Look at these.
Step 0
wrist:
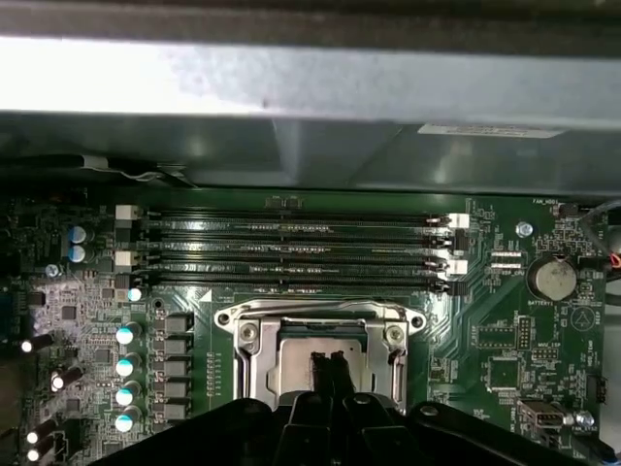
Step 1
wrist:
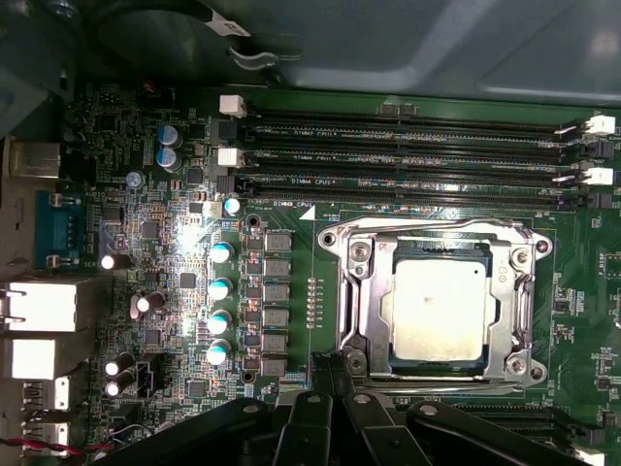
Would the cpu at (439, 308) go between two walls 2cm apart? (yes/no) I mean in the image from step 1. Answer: No.
